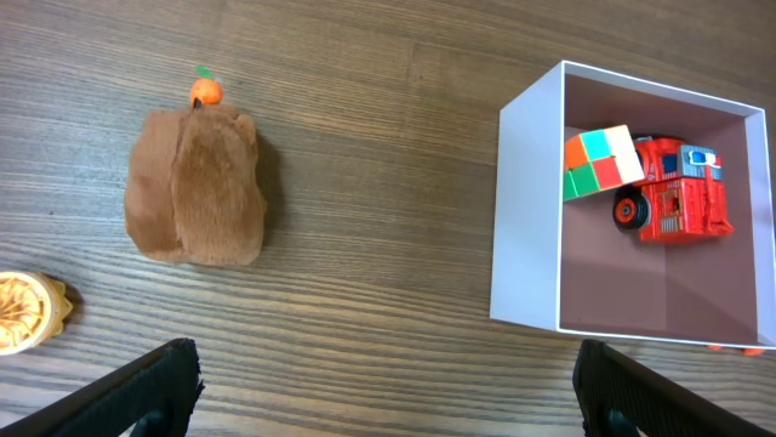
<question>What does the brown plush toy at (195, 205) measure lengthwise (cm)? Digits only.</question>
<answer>10.1</answer>
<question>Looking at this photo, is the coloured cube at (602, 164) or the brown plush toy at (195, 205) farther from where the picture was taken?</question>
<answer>coloured cube</answer>
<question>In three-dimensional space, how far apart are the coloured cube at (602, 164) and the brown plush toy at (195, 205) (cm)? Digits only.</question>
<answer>30.2</answer>
